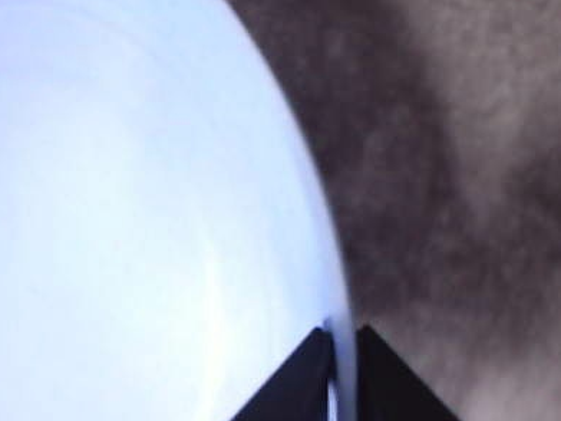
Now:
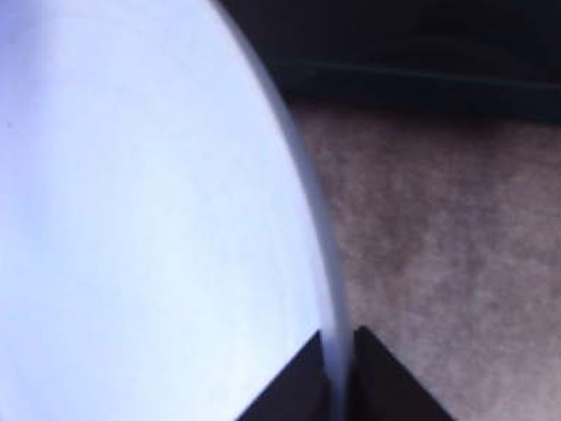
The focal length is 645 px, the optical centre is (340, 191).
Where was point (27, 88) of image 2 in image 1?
out of view
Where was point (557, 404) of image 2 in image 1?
[523, 408]
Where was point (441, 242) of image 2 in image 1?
[391, 152]
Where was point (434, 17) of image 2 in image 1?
out of view
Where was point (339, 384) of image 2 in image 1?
on the gripper
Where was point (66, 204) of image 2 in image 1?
out of view
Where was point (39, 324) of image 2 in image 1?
out of view
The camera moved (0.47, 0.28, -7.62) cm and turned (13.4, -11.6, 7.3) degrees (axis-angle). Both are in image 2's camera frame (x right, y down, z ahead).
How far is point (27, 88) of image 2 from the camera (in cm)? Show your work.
Match in image 1: out of view, so can't triangulate
Estimated depth ≈ 16.9 cm
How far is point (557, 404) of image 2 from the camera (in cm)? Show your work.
Match in image 1: (523, 408)
Lens distortion: small
With the camera's turn undone = (523, 408) rotated by (-13.4, 11.6, -7.3) degrees = (752, 584)
Disparity in x = 752 − 557 = 195 px
Pixels from centre = 752 − 340 = 412 px
Depth = (focal length × move right − pixels from centre × move ahead) ÷ disparity = (645 × 0.47 − 412 × (-7.62)) ÷ 195 = (303.15 − (-3139.44)) ÷ 195 = 3442.59 ÷ 195 = 17.7 cm
